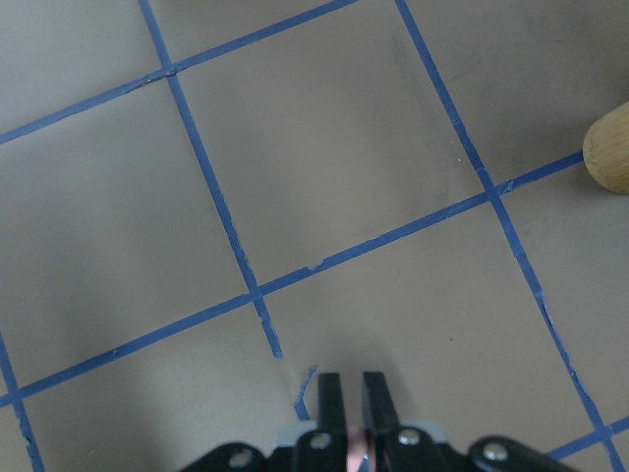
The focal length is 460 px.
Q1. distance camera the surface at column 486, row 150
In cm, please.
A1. Around 44.4 cm.

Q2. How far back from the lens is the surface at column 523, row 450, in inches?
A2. Around 4.2 in.

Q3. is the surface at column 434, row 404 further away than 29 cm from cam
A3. Yes.

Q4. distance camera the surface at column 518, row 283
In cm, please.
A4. Around 42.9 cm.

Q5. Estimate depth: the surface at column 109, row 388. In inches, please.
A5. Around 16.6 in.

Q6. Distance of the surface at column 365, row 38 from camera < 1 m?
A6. Yes.

